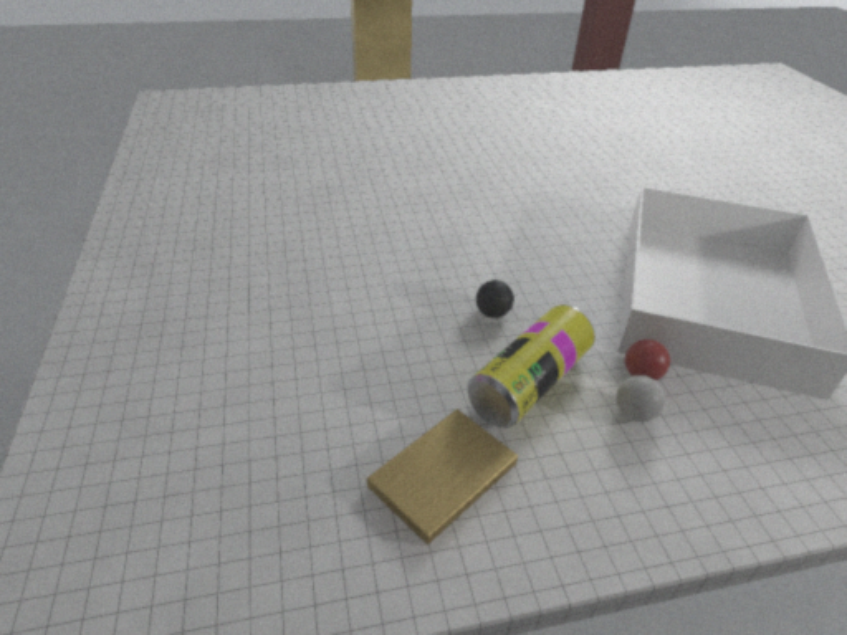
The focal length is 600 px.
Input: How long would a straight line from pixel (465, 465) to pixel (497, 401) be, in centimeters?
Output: 5.9
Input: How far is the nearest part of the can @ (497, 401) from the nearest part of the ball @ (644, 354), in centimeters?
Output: 3.0
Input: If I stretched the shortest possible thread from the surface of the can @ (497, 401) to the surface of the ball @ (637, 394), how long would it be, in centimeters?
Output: 4.3
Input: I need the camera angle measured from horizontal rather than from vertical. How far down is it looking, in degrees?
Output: 41
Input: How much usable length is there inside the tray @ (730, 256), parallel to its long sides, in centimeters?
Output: 24.5
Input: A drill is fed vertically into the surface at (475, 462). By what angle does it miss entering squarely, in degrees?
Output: 0
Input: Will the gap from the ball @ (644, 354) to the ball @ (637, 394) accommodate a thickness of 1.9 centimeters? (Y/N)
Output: N
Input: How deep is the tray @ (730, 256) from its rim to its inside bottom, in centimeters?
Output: 5.4
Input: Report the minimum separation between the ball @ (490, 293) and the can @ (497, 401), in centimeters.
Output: 3.8
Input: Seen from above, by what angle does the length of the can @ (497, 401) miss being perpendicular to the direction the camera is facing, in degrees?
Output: 49
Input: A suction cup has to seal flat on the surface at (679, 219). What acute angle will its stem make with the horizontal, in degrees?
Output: 0
